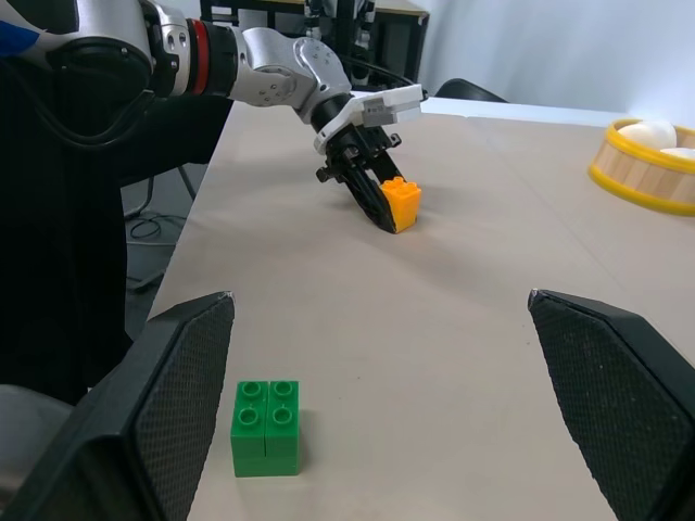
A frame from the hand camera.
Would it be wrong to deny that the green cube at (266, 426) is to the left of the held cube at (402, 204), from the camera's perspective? Yes.
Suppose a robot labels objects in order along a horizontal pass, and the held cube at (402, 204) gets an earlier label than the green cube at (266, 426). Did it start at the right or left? Right.
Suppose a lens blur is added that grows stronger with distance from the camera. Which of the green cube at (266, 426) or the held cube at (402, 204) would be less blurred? The green cube.
